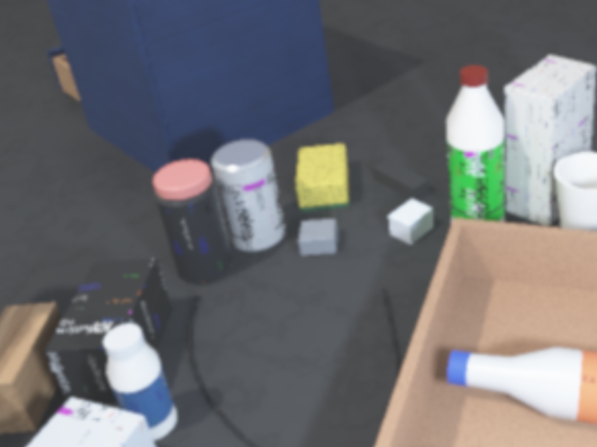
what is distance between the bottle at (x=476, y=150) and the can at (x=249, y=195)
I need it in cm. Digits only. 26.6
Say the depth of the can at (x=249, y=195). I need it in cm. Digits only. 88.9
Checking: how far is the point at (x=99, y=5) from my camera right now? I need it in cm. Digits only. 99.8
